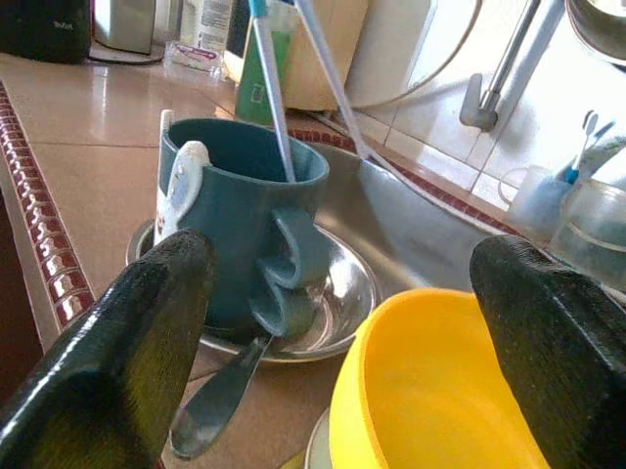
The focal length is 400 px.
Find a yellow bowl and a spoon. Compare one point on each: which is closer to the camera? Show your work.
Yellow bowl: at (423, 398), depth ≈ 16.3 cm
Spoon: at (202, 419), depth ≈ 12.2 cm
Compare the depths: 12.2 < 16.3
Closer: spoon
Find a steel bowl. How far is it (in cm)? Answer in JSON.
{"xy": [346, 297], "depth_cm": 24.2}
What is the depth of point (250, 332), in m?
0.187
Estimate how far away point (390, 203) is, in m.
0.609
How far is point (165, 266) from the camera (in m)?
0.073
